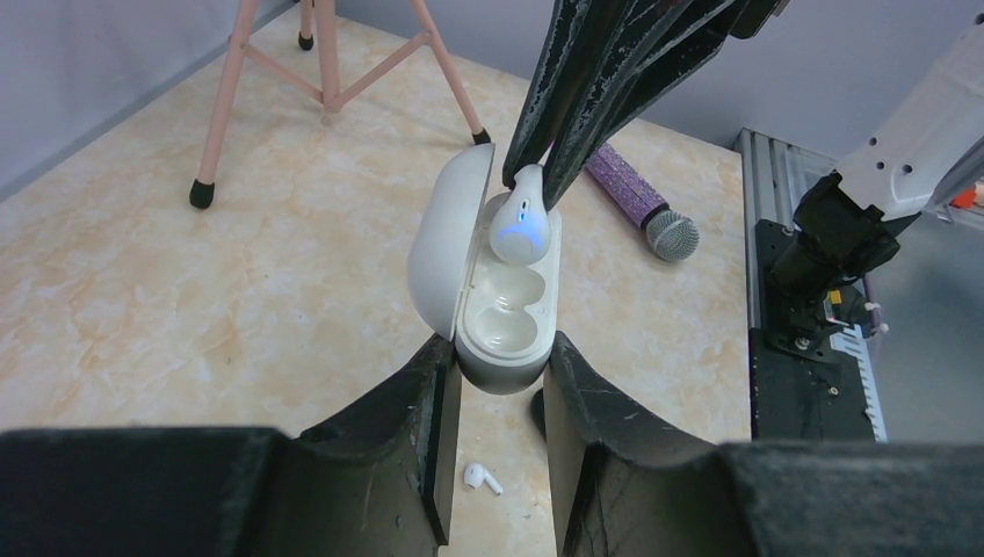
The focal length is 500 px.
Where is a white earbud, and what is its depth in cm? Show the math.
Position in the image: (476, 475)
Opposite edges: (465, 470), (501, 488)
Span in the image = sqrt((501 - 465)^2 + (488 - 470)^2) = 40 px
Real span: about 3.0 cm
Distance = focal length * real span / span in the image = 500 * 3.0 / 40 = 37.5 cm
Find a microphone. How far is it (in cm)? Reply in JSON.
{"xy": [667, 226], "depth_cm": 53.5}
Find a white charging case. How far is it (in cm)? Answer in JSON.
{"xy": [483, 298], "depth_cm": 12.3}
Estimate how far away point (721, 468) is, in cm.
3.3
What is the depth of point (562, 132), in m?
0.121
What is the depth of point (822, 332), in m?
0.514
